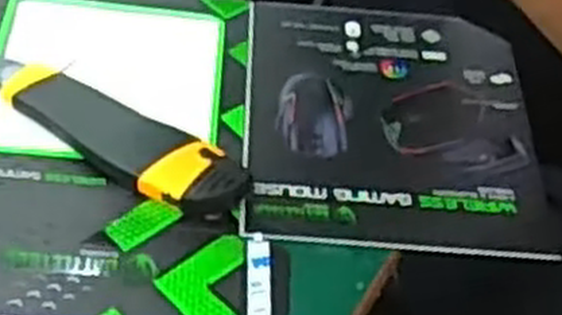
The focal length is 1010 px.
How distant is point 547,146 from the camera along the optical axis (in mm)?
690

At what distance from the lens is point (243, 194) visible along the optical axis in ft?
1.659

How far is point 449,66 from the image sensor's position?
0.595 m

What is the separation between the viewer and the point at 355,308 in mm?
473

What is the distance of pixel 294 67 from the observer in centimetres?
57.4

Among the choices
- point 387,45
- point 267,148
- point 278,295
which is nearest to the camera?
point 278,295

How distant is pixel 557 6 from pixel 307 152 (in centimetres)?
15.2

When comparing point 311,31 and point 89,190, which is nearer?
point 89,190

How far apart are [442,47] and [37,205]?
26.2cm

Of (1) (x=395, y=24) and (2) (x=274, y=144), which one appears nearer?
(2) (x=274, y=144)

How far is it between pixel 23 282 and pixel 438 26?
0.982ft

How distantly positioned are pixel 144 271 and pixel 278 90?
0.462 feet

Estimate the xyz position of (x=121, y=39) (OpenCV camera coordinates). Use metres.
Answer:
(-0.092, -0.068, 0.576)

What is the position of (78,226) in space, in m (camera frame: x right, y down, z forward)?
(-0.097, 0.033, 0.483)

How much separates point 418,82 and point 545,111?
0.146 meters

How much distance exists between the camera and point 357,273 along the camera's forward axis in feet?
1.589

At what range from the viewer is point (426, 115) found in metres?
0.562

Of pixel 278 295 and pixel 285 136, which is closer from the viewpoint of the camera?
pixel 278 295

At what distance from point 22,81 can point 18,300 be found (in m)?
0.131

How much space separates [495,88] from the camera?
58.4cm

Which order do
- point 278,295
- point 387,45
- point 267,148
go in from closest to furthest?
point 278,295 < point 267,148 < point 387,45

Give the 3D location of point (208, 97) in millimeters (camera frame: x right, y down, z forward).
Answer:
(-40, -33, 548)

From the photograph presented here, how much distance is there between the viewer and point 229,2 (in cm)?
60.6
